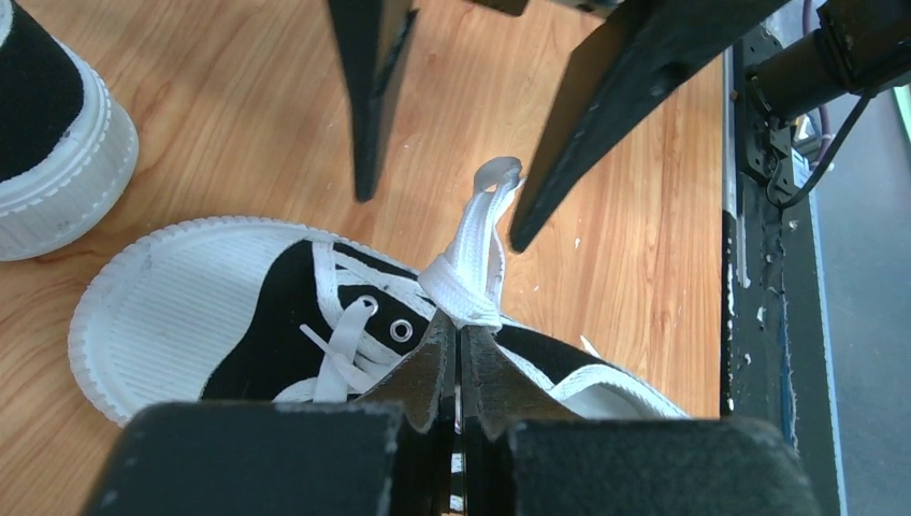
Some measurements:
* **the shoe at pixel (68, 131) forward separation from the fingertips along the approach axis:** 0.037 m
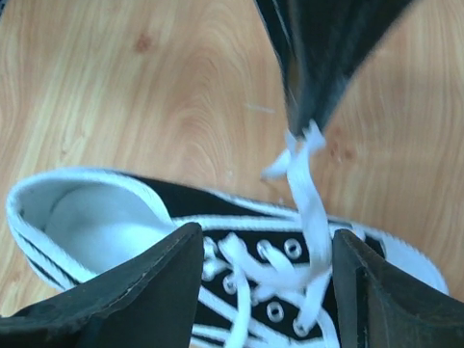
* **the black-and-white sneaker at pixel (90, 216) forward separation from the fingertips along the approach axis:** 0.058 m
